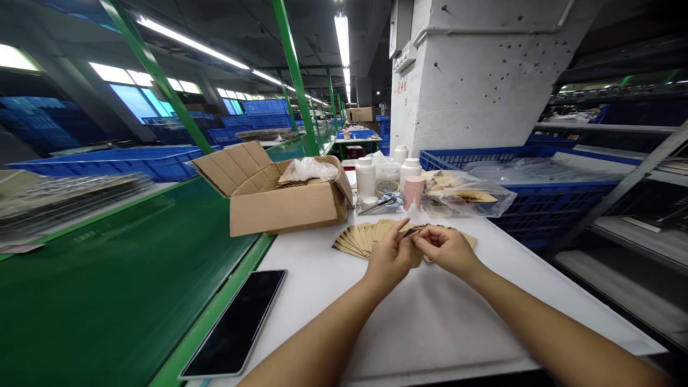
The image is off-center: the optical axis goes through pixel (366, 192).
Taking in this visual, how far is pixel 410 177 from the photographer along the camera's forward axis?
50.5 cm

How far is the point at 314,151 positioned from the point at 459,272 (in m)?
1.08

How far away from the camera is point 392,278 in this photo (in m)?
0.23

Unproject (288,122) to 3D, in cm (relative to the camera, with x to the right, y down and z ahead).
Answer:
(-117.9, -140.5, 261.1)

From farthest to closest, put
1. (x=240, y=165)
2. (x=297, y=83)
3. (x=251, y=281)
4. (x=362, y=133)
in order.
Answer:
(x=362, y=133), (x=297, y=83), (x=240, y=165), (x=251, y=281)

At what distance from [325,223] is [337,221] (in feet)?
0.11

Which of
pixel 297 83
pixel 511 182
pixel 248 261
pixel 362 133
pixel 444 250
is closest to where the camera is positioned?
pixel 444 250

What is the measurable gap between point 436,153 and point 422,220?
78.1 centimetres

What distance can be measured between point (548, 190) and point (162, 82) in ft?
5.87

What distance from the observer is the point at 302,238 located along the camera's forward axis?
1.453ft

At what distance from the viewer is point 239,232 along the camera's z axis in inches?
13.45

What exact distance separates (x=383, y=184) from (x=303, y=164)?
0.30 meters

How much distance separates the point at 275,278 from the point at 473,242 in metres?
0.44

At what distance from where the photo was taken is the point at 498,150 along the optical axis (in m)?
1.12

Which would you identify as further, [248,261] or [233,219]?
[248,261]

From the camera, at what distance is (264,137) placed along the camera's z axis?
2262mm

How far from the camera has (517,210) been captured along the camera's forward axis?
2.082 feet

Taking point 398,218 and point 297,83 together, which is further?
point 297,83

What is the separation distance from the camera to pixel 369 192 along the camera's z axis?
0.61 metres

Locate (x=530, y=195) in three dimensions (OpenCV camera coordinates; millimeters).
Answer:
(556, 11, 583)

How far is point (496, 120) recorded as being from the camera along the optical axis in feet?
3.26

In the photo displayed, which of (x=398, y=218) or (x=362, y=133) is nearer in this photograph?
(x=398, y=218)

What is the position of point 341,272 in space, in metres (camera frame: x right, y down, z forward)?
(-0.049, 0.208, 0.340)
